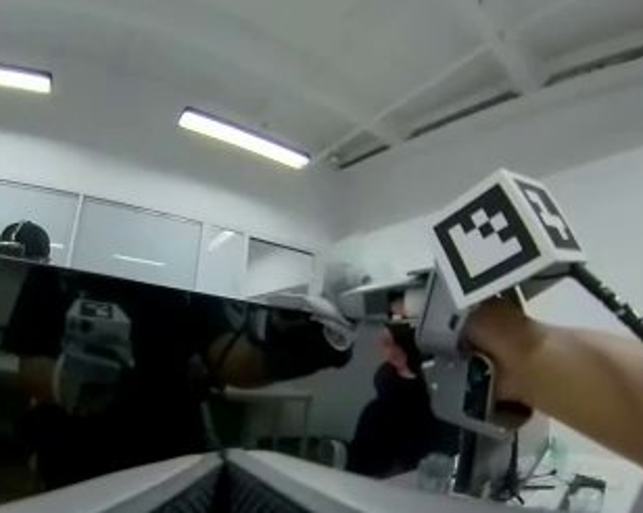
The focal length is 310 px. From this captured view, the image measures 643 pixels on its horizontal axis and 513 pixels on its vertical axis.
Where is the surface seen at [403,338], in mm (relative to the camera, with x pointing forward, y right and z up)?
(297, 78, -74)

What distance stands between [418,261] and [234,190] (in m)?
1.945

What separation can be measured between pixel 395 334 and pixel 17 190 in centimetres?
297.5

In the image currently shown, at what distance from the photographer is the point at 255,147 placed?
2575mm

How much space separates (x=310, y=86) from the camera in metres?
2.788

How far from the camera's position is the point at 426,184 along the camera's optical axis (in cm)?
331.2

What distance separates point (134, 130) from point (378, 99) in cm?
243.0

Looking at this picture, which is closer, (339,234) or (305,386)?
(305,386)

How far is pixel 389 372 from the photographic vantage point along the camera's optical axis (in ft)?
1.153

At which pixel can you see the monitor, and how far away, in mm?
(69, 388), 144 mm

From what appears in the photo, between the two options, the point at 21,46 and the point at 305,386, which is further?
the point at 21,46

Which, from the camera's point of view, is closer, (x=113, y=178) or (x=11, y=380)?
(x=11, y=380)

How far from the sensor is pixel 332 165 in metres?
4.384

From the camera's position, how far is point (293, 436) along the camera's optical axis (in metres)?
0.253

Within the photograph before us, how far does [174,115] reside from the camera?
294.1 centimetres

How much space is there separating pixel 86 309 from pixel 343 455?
0.278 metres

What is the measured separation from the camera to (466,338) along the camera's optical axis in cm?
22.2

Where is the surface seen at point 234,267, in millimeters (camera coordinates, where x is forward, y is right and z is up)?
(3059, -846, -105)
